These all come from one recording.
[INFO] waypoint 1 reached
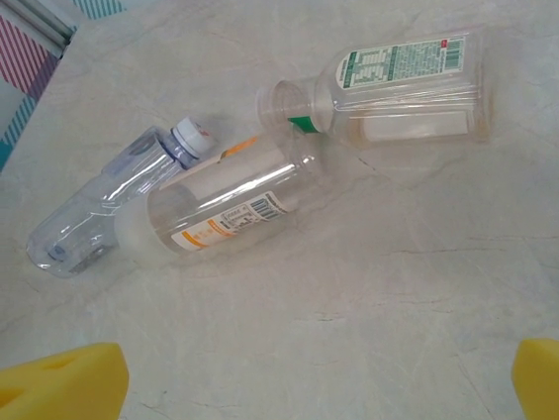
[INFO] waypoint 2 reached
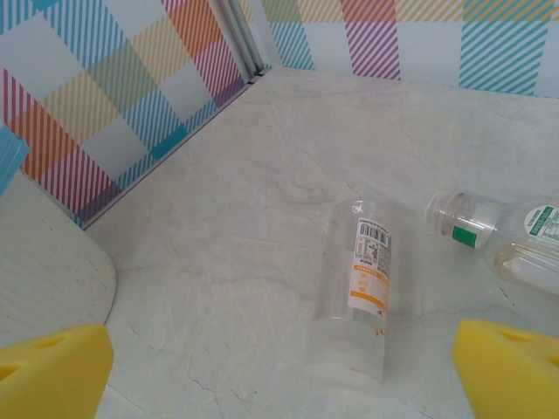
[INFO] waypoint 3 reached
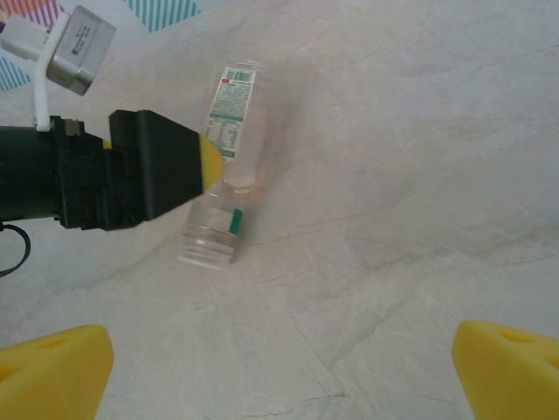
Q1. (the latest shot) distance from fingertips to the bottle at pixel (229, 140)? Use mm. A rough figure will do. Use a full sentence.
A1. Distance from the claw tips to the bottle at pixel (229, 140) is estimated at 191 mm.

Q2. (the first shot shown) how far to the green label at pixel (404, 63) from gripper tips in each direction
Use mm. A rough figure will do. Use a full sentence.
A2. The three-part move needed to put the fingertips on the green label at pixel (404, 63) is 52 mm to the right, 51 mm up and 177 mm forward.

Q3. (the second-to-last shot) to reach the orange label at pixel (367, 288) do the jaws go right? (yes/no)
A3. Yes.

